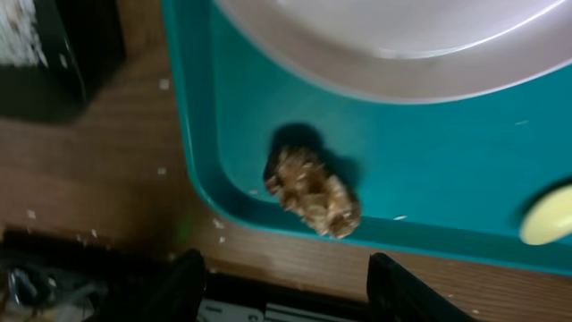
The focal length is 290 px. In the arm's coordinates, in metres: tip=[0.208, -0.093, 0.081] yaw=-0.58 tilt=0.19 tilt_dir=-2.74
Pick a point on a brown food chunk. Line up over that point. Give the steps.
Brown food chunk: pixel (313, 193)
Spot straight below the gripper: (302, 133)
Offset right in the image ≈ 0.008 m
Offset up in the image ≈ -0.028 m
Image right, in the arm's axes = (cos(yaw), sin(yaw)) = (cos(-0.58), sin(-0.58)) = (0.836, -0.548)
Image up, in the arm's axes = (-sin(yaw), cos(yaw)) = (0.548, 0.836)
Move = offset right · image right + offset up · image up = 0.008 · (0.836, -0.548) + (-0.028) · (0.548, 0.836) = (-0.009, -0.028) m
Target = tip + move = (0.208, -0.093) + (-0.009, -0.028) = (0.199, -0.121) m
Distance to move = √((-0.009)² + (-0.028)²) = 0.029 m
Lined up to begin with (within 0.02 m)? 0.029 ≥ 0.02, so no
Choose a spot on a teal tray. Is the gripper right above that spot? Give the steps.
Teal tray: pixel (450, 164)
Spot straight below the gripper: (302, 133)
Offset right in the image ≈ 0.084 m
Offset up in the image ≈ -0.014 m
Image right, in the arm's axes = (cos(yaw), sin(yaw)) = (cos(-0.58), sin(-0.58)) = (0.836, -0.548)
Image up, in the arm's axes = (-sin(yaw), cos(yaw)) = (0.548, 0.836)
Move = offset right · image right + offset up · image up = 0.084 · (0.836, -0.548) + (-0.014) · (0.548, 0.836) = (0.063, -0.058) m
Target = tip + move = (0.208, -0.093) + (0.063, -0.058) = (0.271, -0.151) m
Distance to move = √(0.063² + (-0.058)²) = 0.086 m
Lined up (within 0.02 m)? 0.086 ≥ 0.02, so no
